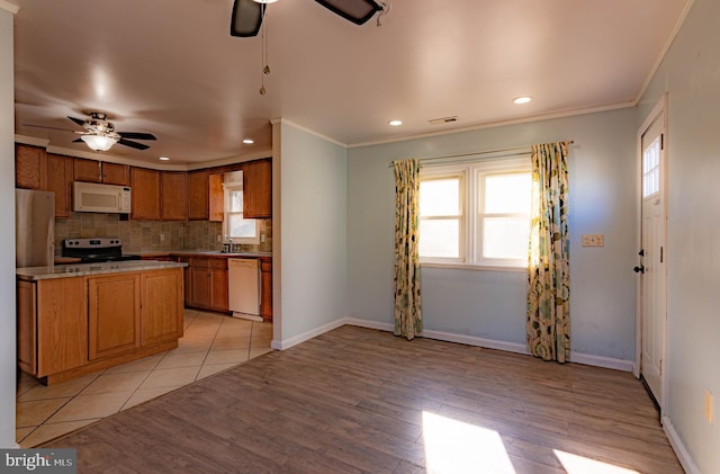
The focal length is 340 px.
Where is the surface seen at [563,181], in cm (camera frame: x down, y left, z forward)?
(-54, -201, 338)

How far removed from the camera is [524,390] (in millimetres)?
2793

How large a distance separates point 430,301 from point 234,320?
2.93m

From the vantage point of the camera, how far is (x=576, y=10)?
189cm

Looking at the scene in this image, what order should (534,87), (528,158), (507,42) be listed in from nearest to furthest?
(507,42), (534,87), (528,158)

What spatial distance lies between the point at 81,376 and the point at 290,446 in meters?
2.26

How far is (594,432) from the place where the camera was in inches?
86.4

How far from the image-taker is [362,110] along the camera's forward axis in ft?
11.3

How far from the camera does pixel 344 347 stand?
3818 mm

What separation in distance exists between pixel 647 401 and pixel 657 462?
0.86 meters

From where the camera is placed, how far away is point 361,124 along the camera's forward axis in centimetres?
388

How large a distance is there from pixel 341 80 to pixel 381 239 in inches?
86.0

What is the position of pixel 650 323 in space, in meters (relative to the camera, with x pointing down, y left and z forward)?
(0.70, -2.35, 2.76)

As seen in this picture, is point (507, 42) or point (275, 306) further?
point (275, 306)

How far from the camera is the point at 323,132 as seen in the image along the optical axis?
4.22 metres

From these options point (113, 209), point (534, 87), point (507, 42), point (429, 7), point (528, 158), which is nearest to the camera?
point (429, 7)

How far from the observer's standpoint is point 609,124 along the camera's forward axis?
3250 mm

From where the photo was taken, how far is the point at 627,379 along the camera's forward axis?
117 inches

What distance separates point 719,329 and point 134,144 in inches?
190

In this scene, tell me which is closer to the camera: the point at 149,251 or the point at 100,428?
the point at 100,428

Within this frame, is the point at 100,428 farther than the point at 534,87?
No

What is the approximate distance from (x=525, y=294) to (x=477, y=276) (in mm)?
522

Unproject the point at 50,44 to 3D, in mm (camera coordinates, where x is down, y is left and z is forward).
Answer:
(-1245, 2006, 2213)
